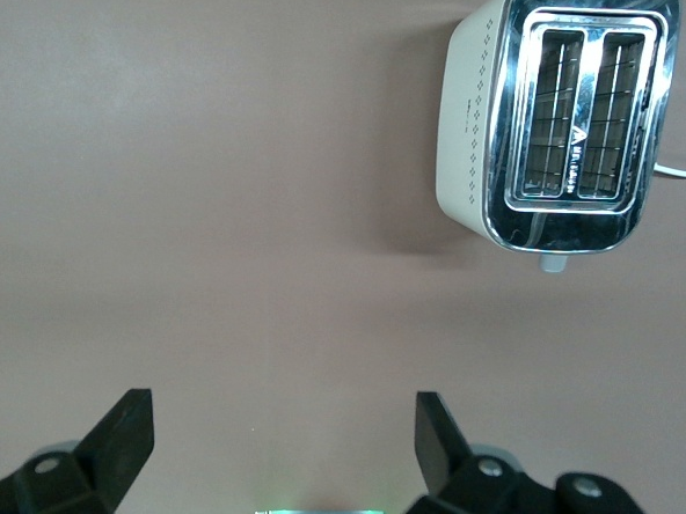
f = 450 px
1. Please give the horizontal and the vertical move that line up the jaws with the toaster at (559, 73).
Right 8.9 inches, up 7.0 inches
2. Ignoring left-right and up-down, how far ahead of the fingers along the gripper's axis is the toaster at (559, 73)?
~9.8 inches
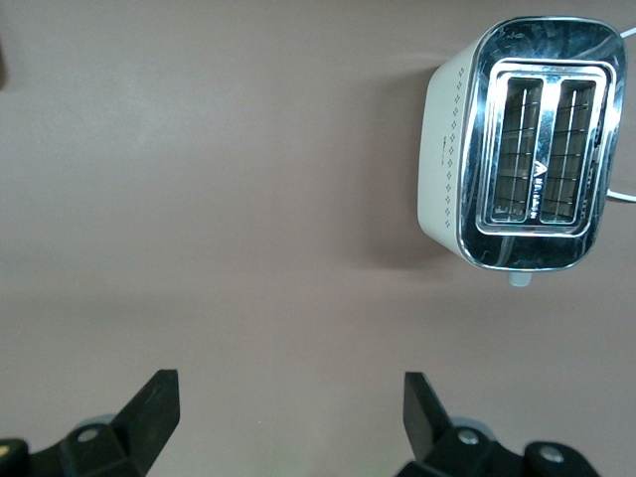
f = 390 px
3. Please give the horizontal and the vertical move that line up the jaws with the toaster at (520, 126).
Right 8.6 inches, up 5.9 inches
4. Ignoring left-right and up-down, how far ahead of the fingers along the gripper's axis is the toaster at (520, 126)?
~9.8 inches
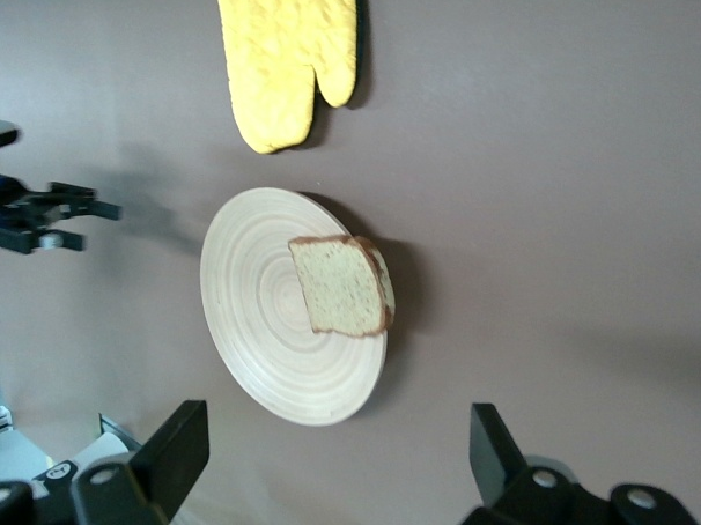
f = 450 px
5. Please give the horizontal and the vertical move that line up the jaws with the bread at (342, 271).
Left 0.7 inches, up 0.1 inches
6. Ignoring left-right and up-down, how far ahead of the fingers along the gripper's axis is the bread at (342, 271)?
~11.6 inches
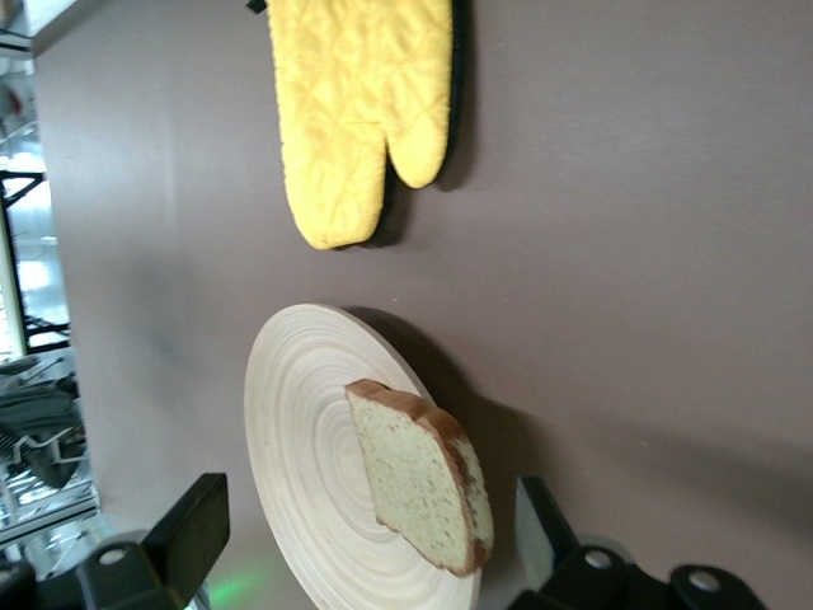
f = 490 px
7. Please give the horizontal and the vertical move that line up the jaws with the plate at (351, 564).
Left 1.6 inches, down 8.0 inches
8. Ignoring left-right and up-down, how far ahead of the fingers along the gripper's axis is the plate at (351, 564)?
~10.0 inches
